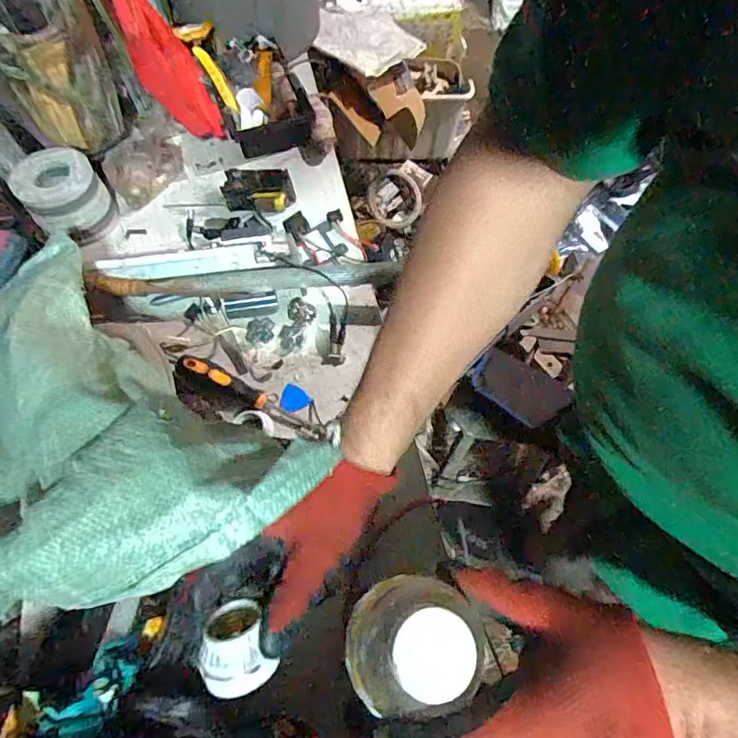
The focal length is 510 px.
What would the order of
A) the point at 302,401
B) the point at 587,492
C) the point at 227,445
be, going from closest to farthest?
the point at 227,445, the point at 587,492, the point at 302,401

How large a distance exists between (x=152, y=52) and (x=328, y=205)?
0.317 meters

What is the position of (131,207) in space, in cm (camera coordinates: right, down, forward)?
(-32.0, -22.0, 69.9)

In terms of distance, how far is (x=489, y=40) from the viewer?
1956 millimetres

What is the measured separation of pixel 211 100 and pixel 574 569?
0.764 m

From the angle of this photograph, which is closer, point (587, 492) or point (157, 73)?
point (587, 492)

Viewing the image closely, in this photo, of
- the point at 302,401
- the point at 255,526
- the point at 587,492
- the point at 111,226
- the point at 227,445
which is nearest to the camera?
the point at 255,526

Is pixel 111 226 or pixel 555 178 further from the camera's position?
pixel 111 226

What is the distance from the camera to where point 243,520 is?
29.1 centimetres

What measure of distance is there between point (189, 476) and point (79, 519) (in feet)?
0.190

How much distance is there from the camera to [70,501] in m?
0.286

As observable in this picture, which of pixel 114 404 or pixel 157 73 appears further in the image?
pixel 157 73

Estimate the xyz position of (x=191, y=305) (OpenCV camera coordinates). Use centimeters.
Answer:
(-21.9, -8.0, 63.9)

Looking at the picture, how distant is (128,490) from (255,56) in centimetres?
70.3

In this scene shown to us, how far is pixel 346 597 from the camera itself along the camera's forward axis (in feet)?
1.061

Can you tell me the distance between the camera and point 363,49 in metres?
1.110

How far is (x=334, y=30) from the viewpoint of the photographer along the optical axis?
1109 millimetres

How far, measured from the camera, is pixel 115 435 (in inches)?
12.28

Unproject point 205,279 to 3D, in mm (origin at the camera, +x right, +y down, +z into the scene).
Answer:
(-193, -107, 612)

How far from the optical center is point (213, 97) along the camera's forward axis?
2.432 ft

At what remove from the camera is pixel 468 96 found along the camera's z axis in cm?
140.8

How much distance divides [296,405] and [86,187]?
15.64 inches

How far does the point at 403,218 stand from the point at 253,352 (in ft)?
3.396
